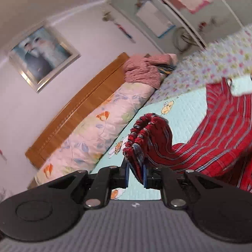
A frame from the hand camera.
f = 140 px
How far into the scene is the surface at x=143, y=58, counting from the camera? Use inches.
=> 46.5
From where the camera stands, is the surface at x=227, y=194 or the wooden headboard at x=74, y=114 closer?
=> surface at x=227, y=194
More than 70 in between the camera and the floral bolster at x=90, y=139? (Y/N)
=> N
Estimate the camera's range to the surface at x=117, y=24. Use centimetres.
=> 186.9
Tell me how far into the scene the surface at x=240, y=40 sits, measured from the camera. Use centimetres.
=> 50.0
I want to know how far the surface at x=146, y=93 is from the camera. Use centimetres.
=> 108.0
